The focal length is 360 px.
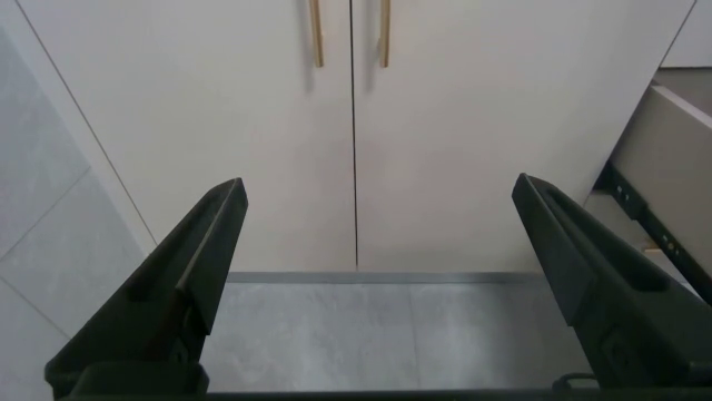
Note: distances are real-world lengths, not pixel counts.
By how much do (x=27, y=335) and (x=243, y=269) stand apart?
1.197 ft

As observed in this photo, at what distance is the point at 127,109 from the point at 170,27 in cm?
15.4

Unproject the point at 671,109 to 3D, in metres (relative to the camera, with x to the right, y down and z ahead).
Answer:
(0.425, -0.129, 0.479)

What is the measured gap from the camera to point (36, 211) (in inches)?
20.01

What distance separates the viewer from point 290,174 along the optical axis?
61.4 cm

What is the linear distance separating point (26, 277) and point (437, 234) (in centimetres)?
65.6

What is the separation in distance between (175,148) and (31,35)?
21.5cm

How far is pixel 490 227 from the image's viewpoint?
0.703 metres

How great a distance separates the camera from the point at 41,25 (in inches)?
17.85

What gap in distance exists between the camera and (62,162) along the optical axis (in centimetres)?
55.0

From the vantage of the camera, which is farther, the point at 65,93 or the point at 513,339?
the point at 513,339

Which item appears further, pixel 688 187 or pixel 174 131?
pixel 174 131

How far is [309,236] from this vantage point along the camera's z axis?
72.3 centimetres

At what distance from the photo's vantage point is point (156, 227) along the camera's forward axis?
70.4 centimetres

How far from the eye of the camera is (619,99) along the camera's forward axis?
0.513 metres

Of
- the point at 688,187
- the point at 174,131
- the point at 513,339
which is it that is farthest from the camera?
the point at 513,339

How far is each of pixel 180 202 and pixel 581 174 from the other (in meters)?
0.700

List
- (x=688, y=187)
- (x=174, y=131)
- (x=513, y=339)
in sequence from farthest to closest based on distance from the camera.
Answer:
1. (x=513, y=339)
2. (x=174, y=131)
3. (x=688, y=187)

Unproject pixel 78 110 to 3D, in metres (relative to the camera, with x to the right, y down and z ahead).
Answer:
(-0.407, -0.141, 0.533)

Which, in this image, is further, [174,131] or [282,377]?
[282,377]

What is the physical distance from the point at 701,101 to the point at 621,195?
165 millimetres

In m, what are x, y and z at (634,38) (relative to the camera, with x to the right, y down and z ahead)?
(0.357, -0.213, 0.455)

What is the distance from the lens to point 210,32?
0.456m
